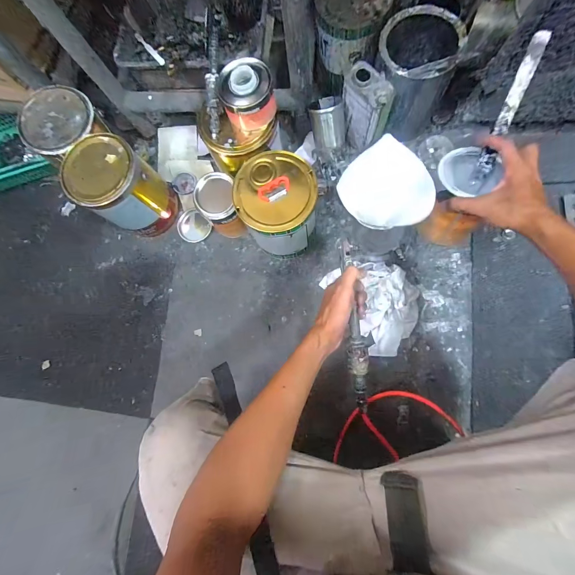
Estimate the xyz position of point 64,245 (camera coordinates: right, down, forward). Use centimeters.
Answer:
(-61.0, -11.6, 80.7)

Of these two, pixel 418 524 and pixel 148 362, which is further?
pixel 148 362

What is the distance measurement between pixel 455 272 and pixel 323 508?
0.576 meters

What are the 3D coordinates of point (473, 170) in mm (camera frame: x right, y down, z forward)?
(304, -192, 482)

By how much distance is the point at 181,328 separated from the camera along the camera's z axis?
733 mm

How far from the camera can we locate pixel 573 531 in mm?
289

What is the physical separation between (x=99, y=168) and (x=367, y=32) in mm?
616

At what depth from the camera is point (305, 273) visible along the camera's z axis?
0.726 m

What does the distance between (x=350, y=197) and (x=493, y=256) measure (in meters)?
0.494

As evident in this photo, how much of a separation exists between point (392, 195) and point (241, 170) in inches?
12.67

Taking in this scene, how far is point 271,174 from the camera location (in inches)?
22.17

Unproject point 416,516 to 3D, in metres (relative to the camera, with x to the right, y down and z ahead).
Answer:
(0.138, 0.245, 0.315)

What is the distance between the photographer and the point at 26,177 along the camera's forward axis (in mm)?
811

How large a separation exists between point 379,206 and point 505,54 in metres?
0.464

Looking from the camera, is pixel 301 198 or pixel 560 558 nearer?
pixel 560 558

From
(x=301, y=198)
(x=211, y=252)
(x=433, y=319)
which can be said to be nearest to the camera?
(x=301, y=198)

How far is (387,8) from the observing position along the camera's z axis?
588 mm

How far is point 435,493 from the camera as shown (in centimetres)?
32.9

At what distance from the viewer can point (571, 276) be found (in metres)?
0.341

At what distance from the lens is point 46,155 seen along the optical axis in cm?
61.5

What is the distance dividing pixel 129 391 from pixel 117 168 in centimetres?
51.8

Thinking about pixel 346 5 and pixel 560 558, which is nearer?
pixel 560 558

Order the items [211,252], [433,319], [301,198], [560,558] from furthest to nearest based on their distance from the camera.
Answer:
[211,252]
[433,319]
[301,198]
[560,558]
